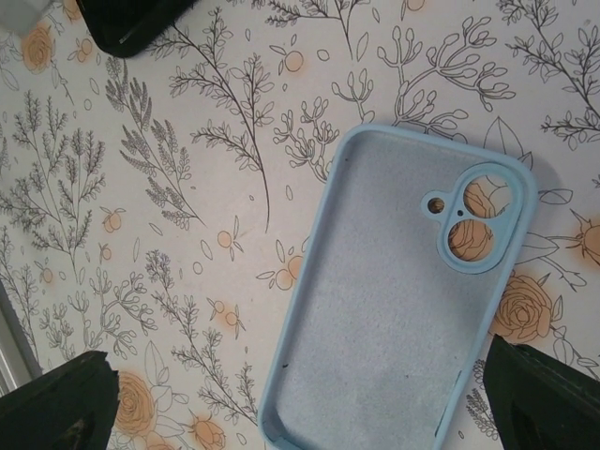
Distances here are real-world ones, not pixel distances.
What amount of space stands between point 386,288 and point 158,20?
6.71 inches

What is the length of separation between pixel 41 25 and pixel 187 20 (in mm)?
108

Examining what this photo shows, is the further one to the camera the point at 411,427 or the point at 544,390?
the point at 411,427

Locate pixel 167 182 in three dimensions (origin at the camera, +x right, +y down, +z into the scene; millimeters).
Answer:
(-70, -22, 212)

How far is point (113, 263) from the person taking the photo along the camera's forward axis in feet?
0.76

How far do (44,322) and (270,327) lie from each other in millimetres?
165

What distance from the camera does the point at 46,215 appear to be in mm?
251

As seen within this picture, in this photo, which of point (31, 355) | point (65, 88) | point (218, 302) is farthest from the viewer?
point (31, 355)

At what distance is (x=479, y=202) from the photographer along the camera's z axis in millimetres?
155

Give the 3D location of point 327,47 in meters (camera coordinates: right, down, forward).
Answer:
(0.012, -0.077, 0.174)

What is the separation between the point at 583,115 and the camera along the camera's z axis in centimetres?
14.0

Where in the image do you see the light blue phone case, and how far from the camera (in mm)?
(389, 328), 171 mm

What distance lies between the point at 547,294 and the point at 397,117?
3.49 inches

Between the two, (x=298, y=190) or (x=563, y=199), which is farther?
(x=298, y=190)

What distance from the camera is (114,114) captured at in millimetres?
223

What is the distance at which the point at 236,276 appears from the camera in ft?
0.65

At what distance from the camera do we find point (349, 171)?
170 mm

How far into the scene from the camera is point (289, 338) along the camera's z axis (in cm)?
18.6
